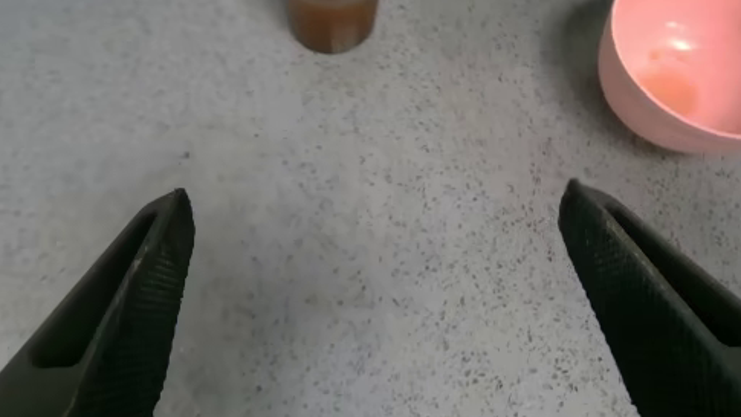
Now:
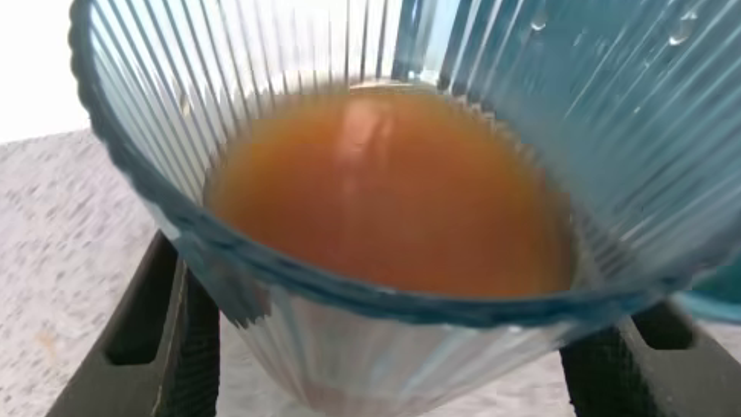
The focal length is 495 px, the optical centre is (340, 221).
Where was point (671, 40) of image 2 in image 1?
out of view
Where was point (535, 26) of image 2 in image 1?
out of view
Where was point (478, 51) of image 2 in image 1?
out of view
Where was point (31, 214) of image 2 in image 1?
out of view
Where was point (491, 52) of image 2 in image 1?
out of view
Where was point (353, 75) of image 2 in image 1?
out of view
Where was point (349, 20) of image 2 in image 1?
out of view
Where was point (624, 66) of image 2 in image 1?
out of view
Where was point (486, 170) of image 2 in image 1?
out of view
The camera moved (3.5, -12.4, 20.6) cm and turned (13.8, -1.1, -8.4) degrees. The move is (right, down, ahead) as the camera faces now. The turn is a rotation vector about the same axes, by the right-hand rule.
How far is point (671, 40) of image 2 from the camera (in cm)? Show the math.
In image 1: out of view, so can't triangulate
Estimated depth ≈ 9.1 cm
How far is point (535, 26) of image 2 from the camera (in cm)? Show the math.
In image 1: out of view, so can't triangulate
Estimated depth ≈ 11.3 cm
